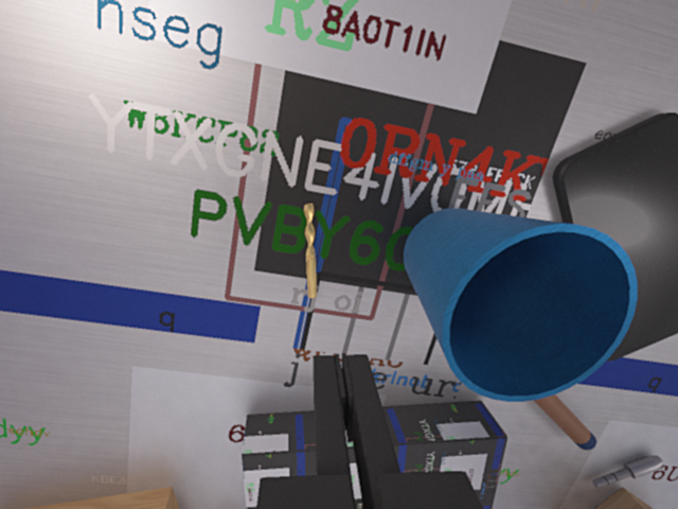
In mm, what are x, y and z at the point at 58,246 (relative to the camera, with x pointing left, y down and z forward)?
(162, -5, 194)

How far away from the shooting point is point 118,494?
0.848 feet

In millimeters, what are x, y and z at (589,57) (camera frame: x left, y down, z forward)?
(-135, -107, 205)

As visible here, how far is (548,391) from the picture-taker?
164mm

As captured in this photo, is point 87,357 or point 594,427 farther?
point 594,427

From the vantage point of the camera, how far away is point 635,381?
0.29 meters

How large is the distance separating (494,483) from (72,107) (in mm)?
349

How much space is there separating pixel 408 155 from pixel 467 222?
5.7 centimetres

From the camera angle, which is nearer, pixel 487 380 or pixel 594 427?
pixel 487 380

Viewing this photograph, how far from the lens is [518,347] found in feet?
0.61

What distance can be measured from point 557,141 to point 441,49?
89 millimetres

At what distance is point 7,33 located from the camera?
159 mm

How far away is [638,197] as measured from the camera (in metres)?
0.23

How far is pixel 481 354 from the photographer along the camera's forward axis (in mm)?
184

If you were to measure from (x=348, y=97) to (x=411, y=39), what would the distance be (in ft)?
0.14

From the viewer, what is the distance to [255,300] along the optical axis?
0.732 ft

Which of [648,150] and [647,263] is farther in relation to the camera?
[647,263]

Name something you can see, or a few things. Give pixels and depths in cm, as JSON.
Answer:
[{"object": "marker", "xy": [567, 422], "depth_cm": 27.5}, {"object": "cup", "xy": [520, 299], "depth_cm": 20.4}, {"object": "book", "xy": [412, 436], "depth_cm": 24.0}, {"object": "phone", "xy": [643, 217], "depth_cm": 23.4}]
